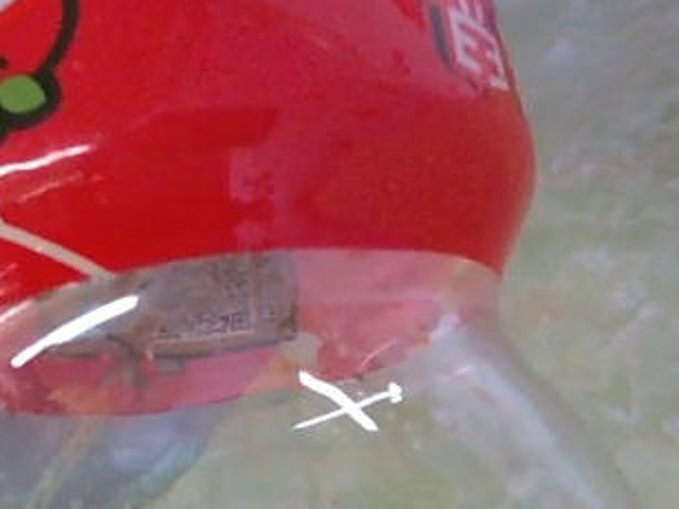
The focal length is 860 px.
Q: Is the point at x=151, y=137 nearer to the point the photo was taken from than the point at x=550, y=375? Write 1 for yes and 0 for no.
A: 1
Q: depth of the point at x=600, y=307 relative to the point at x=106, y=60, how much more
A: Around 0.278 meters deeper.
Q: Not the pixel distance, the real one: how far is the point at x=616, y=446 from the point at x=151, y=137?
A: approx 0.272 meters
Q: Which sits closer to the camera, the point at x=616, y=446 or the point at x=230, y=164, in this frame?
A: It's the point at x=230, y=164.
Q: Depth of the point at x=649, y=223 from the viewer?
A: 0.362 meters, roughly.
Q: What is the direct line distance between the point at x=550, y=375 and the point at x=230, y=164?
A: Approximately 0.289 meters.
